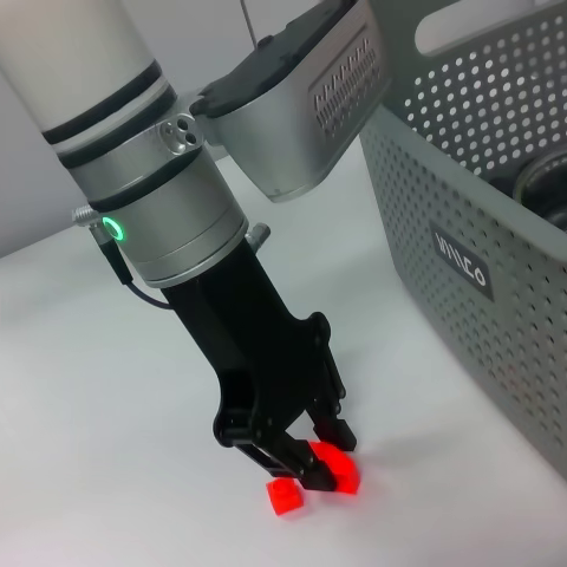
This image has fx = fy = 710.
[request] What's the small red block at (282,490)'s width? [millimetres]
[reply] about 16 millimetres
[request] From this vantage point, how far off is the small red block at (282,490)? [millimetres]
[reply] about 392 millimetres
